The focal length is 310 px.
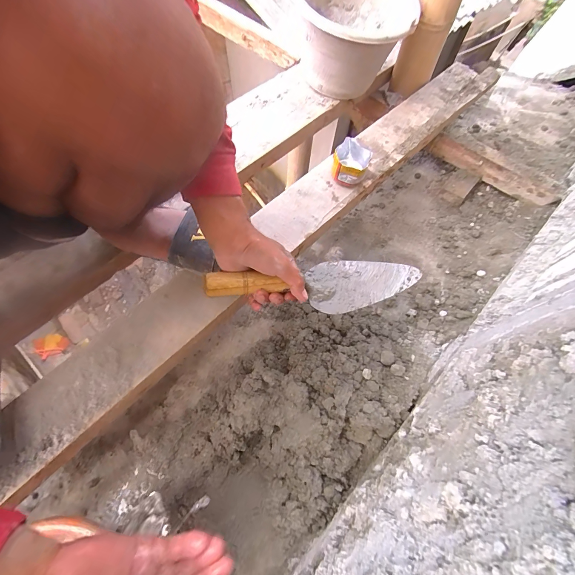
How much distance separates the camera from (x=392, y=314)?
0.62 meters

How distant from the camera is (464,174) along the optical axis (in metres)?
0.73

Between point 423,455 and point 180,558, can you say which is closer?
point 180,558

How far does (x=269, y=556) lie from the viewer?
457mm

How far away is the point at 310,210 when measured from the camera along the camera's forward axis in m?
0.56

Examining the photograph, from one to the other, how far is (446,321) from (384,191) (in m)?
0.38

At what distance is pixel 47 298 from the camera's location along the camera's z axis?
50.8 cm

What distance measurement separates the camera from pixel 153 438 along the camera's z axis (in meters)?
0.55

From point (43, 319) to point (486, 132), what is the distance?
1100 mm

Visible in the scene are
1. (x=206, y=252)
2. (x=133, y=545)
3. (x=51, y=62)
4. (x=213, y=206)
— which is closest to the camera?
(x=51, y=62)

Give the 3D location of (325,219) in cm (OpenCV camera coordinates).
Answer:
(6.9, -12.2, 55.2)

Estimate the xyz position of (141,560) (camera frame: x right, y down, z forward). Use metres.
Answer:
(-0.124, 0.234, 0.276)

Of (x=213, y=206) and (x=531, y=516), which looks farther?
(x=213, y=206)

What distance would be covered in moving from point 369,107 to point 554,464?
79.8 centimetres

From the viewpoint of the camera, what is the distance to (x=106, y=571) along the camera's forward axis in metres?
0.26

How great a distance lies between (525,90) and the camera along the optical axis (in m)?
0.88

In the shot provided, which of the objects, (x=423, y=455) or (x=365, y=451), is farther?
(x=365, y=451)

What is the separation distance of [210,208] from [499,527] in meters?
0.37

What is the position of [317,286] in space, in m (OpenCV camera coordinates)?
(0.046, -0.002, 0.473)

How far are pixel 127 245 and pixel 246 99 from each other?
41.5 centimetres

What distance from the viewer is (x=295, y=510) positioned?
0.47m

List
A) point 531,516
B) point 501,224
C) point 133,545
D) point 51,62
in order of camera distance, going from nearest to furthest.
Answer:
point 51,62
point 531,516
point 133,545
point 501,224

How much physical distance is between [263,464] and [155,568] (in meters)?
0.24
